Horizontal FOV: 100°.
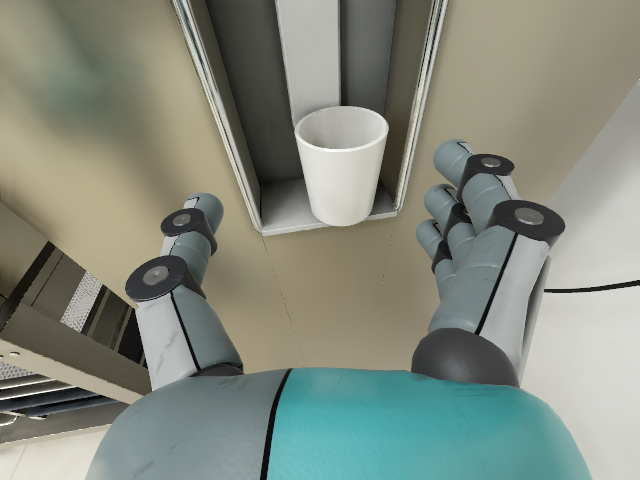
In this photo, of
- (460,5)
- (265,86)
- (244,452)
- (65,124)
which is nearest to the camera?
(244,452)

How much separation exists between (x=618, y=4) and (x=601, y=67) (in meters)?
0.047

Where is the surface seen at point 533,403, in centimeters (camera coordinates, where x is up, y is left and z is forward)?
(-2.1, -2.7, 3.4)

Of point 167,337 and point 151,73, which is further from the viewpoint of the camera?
point 151,73

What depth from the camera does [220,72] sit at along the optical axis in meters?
0.210

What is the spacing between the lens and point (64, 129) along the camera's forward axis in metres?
0.190

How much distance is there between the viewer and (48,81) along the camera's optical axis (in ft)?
0.548

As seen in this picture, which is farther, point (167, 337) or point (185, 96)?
point (185, 96)

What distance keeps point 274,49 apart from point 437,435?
267 mm

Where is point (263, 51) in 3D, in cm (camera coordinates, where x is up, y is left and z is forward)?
(15.5, 4.6, 22.2)

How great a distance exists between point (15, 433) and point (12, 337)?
706mm

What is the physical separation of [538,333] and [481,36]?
2.370 ft

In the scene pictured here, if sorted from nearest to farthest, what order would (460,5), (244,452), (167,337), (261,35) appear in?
(244,452), (167,337), (460,5), (261,35)

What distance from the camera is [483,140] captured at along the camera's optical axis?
242 millimetres

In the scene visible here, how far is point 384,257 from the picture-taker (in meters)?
0.345

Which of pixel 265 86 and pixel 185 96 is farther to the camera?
pixel 265 86

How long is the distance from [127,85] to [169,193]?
0.284 ft

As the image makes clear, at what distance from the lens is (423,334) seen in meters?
0.614

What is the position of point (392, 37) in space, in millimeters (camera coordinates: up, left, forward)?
(171, -61, 228)

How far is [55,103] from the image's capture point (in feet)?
0.580

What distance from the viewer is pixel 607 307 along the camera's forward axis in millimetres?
483

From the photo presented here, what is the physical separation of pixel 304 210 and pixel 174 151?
5.00 inches

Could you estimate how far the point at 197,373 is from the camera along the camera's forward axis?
61mm
